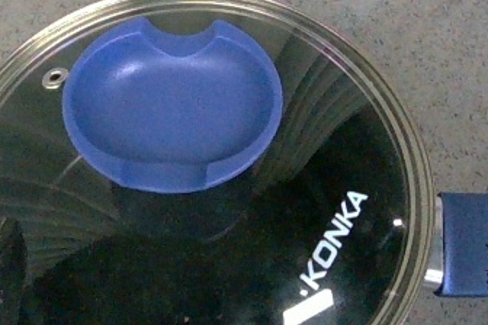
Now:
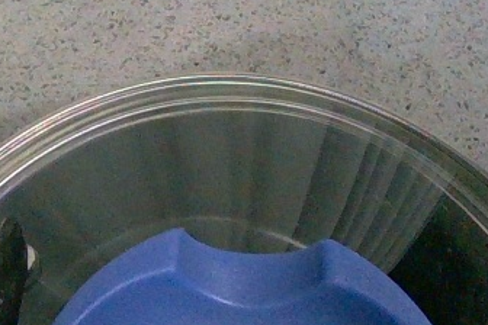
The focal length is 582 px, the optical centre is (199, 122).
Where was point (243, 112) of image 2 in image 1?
[196, 11]
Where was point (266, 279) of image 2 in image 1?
[188, 44]
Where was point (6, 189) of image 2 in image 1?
[49, 51]
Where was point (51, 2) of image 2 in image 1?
out of view
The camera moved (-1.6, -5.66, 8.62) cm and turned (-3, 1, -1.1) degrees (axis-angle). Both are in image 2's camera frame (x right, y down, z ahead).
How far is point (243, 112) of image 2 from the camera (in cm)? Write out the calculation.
Match in image 1: (196, 11)
Lens distortion: small
With the camera's turn undone = (196, 11) rotated by (3, -1, 1.1) degrees = (188, -21)
Shift in y = -21 - 112 = -133 px
Pixels from centre = -21 - 122 = -143 px
Depth = (focal length * move down - pixels from centre * move ahead) / shift = (582 * (-5.66) - (-143) * 8.62) / (-133) = (-3294.12 - (-1232.66)) / (-133) = -2061.46 / (-133) = 15.5 cm
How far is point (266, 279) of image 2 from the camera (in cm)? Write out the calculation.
Match in image 1: (188, 44)
Lens distortion: small
With the camera's turn undone = (188, 44) rotated by (3, -1, 1.1) degrees = (180, 12)
Shift in y = 12 - 279 = -267 px
Pixels from centre = 12 - 122 = -110 px
Depth = (focal length * move down - pixels from centre * move ahead) / shift = (582 * (-5.66) - (-110) * 8.62) / (-267) = (-3294.12 - (-948.2)) / (-267) = -2345.92 / (-267) = 8.8 cm
